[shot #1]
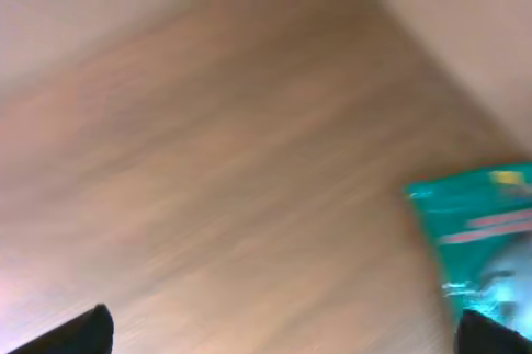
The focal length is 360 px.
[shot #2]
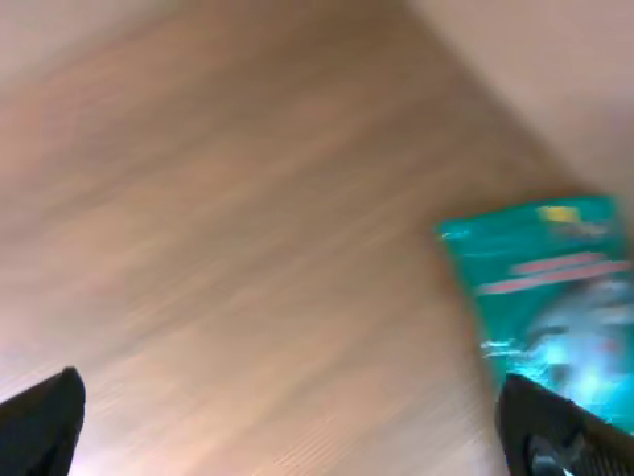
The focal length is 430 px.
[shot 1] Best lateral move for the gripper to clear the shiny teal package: left.
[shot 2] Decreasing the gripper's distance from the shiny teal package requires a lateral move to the right.
